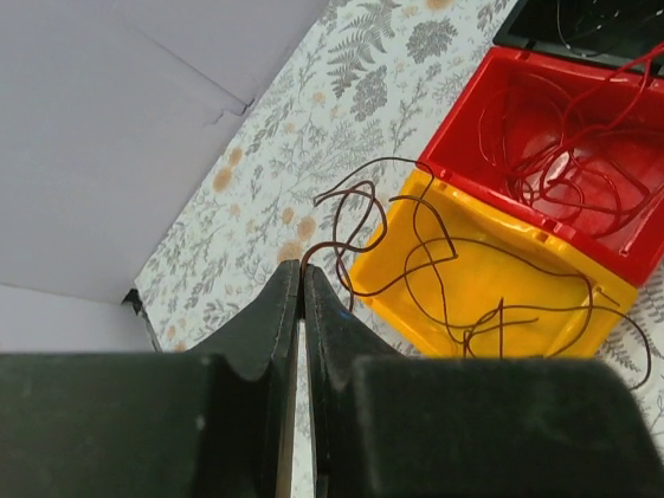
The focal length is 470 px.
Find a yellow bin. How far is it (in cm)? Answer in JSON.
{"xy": [507, 262], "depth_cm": 39.6}
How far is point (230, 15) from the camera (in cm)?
62.8
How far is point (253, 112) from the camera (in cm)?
70.6
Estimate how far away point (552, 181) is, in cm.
39.4
